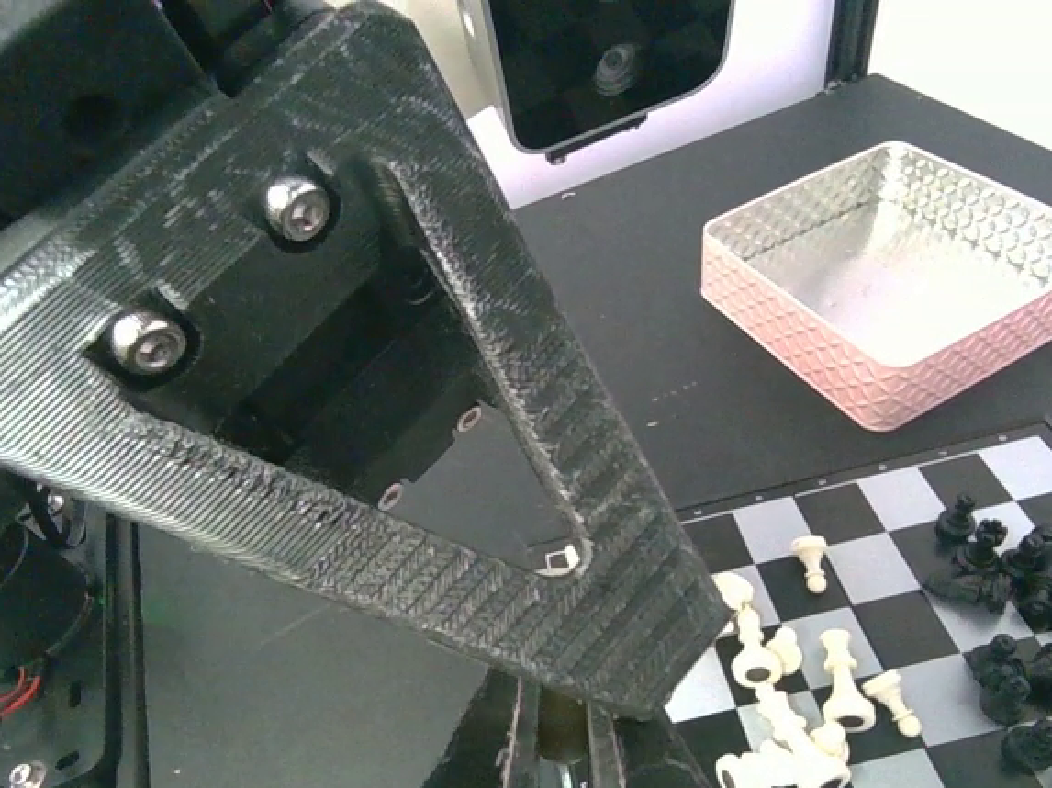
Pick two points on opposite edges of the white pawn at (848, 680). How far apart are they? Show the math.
Real size ~ 4.0 cm
Edge pixels: (848, 632), (848, 731)
Size in the image = 731 - 632 = 99 px
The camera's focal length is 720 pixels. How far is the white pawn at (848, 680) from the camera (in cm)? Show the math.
Depth = focal length * real size / size in the image = 720 * 4.0 / 99 = 29.1 cm
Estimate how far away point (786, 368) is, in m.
0.44
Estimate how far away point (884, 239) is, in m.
0.50
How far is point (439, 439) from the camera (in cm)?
12.6
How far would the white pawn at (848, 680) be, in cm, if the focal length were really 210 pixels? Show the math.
Depth = focal length * real size / size in the image = 210 * 4.0 / 99 = 8.5 cm
